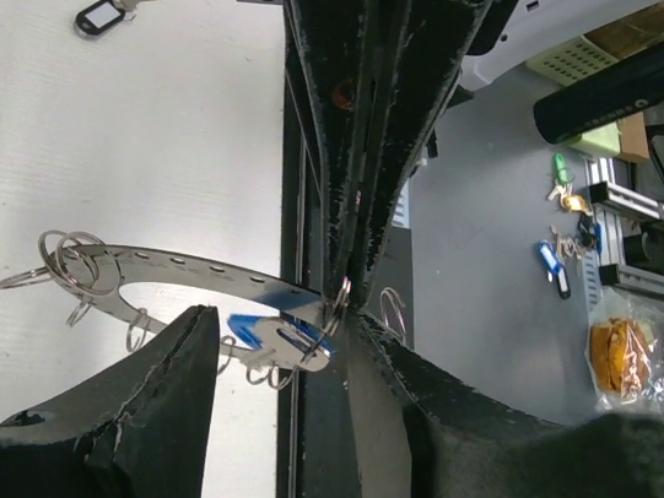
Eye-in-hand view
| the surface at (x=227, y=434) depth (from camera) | 40.6 centimetres |
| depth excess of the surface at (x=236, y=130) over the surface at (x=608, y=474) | 43.5 centimetres |
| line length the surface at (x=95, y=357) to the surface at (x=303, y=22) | 32.2 centimetres |
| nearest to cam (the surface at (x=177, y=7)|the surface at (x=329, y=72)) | the surface at (x=329, y=72) |
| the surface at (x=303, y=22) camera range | 10.8 centimetres |
